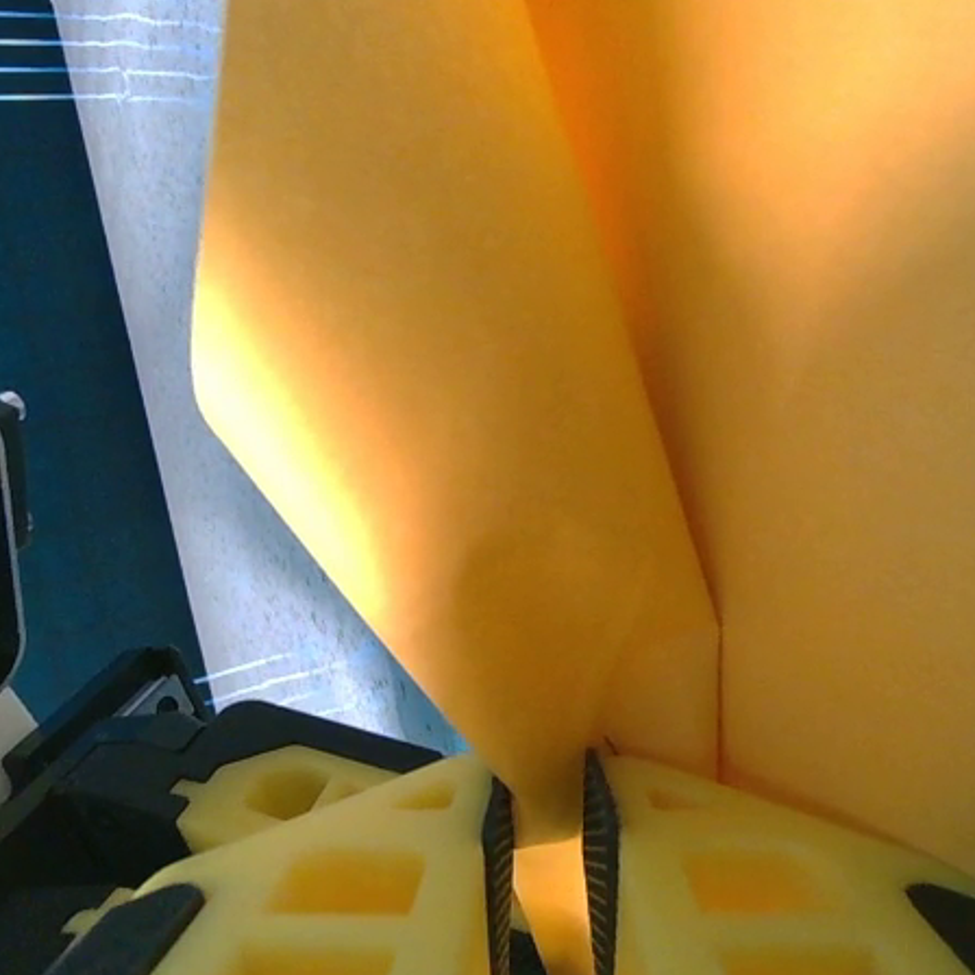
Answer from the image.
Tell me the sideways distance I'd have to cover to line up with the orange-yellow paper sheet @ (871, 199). My estimate is 0.022 m to the right.
